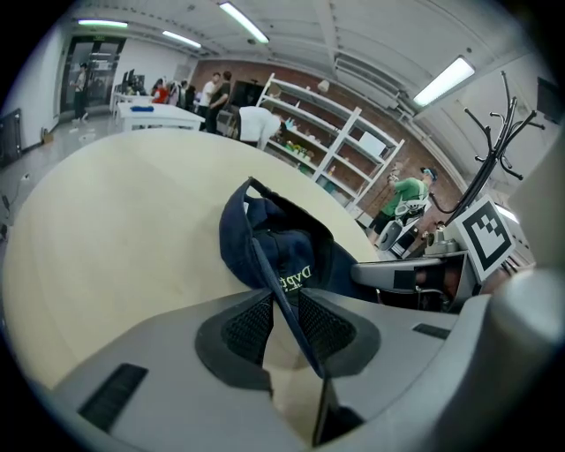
Looking through the camera, the surface at (324, 188) is about 2832 mm away.
The camera sees the surface at (381, 145) at a depth of 1884 mm.
The vector from the surface at (324, 206) to the surface at (381, 145) has a length of 2519 mm.
Between the surface at (324, 206) and the surface at (339, 271), the object deeper in the scene is the surface at (324, 206).
The camera sees the surface at (373, 195) at a depth of 2773 mm.
In camera coordinates, the surface at (181, 277) has a depth of 117 mm.
Along the camera's viewing axis, the surface at (194, 180) is 247 mm out.
The distance of the surface at (339, 271) from the surface at (373, 195) is about 3378 mm.
